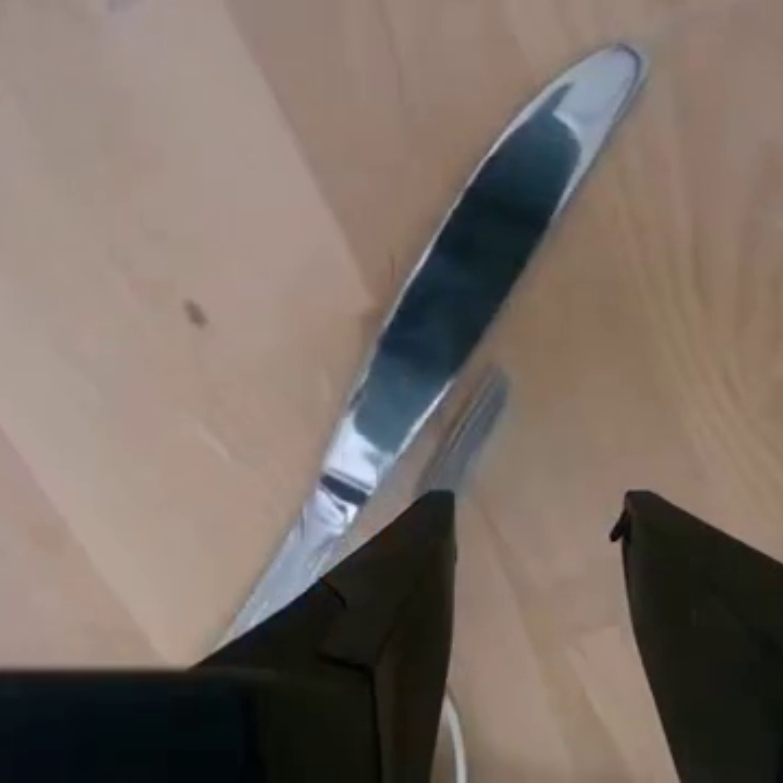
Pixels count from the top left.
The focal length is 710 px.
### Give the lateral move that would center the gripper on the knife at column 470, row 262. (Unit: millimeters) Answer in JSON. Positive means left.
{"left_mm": 13}

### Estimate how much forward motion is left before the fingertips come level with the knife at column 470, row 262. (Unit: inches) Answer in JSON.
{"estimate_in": 1.9}

